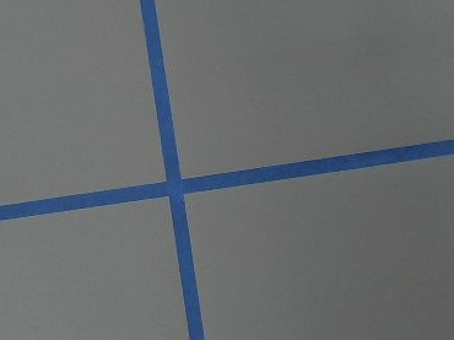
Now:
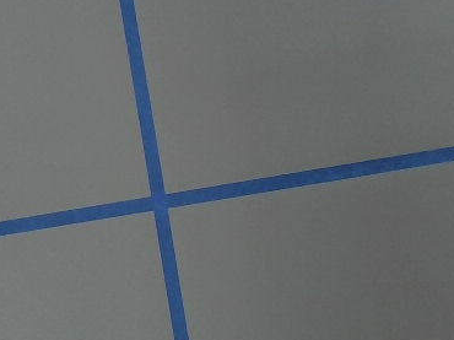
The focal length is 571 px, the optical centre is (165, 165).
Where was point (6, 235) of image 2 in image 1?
[17, 218]
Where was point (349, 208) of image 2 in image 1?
[369, 196]
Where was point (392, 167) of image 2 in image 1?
[414, 156]
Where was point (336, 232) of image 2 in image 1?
[356, 221]
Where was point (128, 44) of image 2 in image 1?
[145, 24]
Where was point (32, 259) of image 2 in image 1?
[43, 244]
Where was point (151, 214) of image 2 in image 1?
[166, 199]
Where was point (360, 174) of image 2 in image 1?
[381, 163]
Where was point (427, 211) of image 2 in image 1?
[449, 202]
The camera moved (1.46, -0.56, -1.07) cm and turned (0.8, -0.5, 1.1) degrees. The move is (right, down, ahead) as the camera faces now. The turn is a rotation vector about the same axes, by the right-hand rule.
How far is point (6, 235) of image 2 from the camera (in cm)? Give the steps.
In image 1: (17, 218)
Lens distortion: small
Corrected for the turn = (17, 218) rotated by (-0.8, 0.5, -1.1) degrees = (23, 229)
Disparity in x = 23 - 6 = 17 px
Pixels from centre = 23 - 165 = -142 px
Depth = (focal length · move right - pixels from centre · move ahead) / disparity = (571 · 1.46 - (-142) · (-1.07)) / 17 = (833.66 - 151.94) / 17 = 681.72 / 17 = 40.1 cm
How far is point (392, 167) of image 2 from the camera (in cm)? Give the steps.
In image 1: (414, 156)
Lens distortion: small
Corrected for the turn = (414, 156) rotated by (-0.8, 0.5, -1.1) degrees = (420, 159)
Disparity in x = 420 - 392 = 28 px
Pixels from centre = 420 - 165 = 255 px
Depth = (focal length · move right - pixels from centre · move ahead) / disparity = (571 · 1.46 - 255 · (-1.07)) / 28 = (833.66 - (-272.85)) / 28 = 1106.51 / 28 = 39.5 cm
